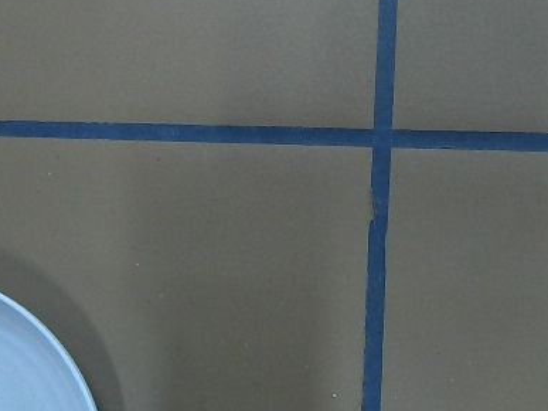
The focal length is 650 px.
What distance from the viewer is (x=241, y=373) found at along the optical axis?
1.225 ft

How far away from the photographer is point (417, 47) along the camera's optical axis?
14.25 inches

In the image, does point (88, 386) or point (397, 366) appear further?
point (88, 386)

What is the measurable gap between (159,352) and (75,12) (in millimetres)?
208

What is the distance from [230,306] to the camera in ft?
1.229

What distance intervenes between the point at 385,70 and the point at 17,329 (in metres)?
0.258

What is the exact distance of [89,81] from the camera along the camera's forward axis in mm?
388

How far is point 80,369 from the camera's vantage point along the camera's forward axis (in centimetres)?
38.7

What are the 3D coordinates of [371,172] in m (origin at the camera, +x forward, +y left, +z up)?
(0.365, -0.054, 0.019)

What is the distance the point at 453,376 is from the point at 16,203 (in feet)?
0.890

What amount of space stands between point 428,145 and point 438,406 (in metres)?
0.141

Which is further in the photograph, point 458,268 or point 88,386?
point 88,386

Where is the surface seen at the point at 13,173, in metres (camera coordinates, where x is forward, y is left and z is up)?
(0.394, 0.158, 0.019)

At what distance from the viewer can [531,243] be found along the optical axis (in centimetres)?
35.3

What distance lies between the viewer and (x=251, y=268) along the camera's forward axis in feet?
1.224

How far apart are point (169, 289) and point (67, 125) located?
0.380 ft

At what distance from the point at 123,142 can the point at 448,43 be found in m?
0.194

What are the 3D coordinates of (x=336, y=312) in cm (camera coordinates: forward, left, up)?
(36.6, -3.5, -5.9)

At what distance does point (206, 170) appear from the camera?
377mm

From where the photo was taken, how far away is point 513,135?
1.163 feet
